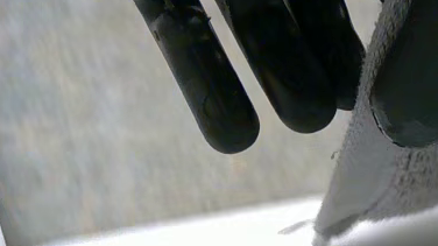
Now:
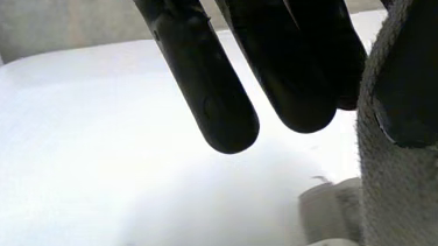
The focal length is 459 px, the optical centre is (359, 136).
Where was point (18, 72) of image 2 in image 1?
out of view
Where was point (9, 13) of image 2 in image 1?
[24, 205]
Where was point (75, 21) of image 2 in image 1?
[86, 210]
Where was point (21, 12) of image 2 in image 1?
[35, 203]
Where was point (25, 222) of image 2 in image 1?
out of view
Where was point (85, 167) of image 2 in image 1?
out of view
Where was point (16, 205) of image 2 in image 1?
out of view
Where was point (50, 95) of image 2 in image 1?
out of view
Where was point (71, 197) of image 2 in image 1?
out of view
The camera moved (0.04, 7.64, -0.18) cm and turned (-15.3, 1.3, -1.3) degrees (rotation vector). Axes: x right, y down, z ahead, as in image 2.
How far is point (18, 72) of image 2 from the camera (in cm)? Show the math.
Match in image 1: out of view, so can't triangulate
Depth by eye ≈ 50.2 cm
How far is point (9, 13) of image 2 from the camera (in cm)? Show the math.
Match in image 1: (24, 205)
Lens distortion: too large to triangulate
Depth by eye ≈ 54.5 cm
